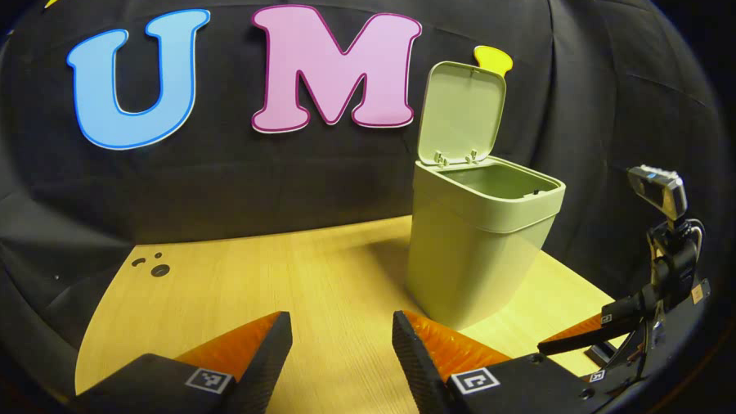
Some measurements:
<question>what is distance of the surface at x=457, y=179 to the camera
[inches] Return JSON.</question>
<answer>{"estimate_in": 17.3}</answer>
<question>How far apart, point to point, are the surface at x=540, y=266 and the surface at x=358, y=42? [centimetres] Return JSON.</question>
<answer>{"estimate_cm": 70.1}</answer>
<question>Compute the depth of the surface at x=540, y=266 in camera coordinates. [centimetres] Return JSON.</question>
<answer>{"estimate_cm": 55.4}</answer>
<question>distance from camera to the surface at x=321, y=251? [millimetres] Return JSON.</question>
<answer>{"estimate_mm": 601}</answer>
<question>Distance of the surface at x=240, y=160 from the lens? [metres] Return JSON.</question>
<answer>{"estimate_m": 0.460}</answer>
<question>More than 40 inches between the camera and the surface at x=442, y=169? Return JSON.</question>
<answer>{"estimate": false}</answer>
